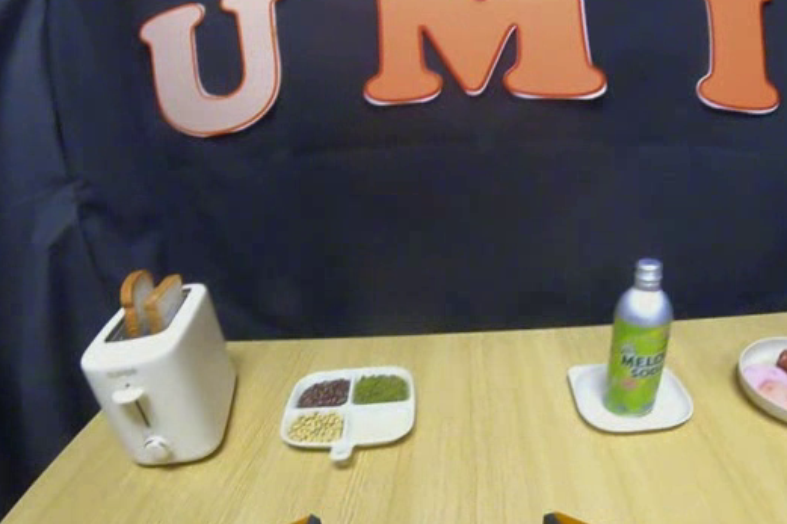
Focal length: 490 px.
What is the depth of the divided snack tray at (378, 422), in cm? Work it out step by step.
Actual size ~ 16.3 cm
Edge pixels: (282, 418), (414, 410)
Size in the image = sqrt((414 - 282)**2 + (418 - 410)**2) = 132 px
Distance = focal length * actual size / size in the image = 490 * 16.3 / 132 = 60.5 cm
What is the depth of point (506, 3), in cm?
56.2
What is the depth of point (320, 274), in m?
0.85
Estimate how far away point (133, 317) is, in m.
0.50
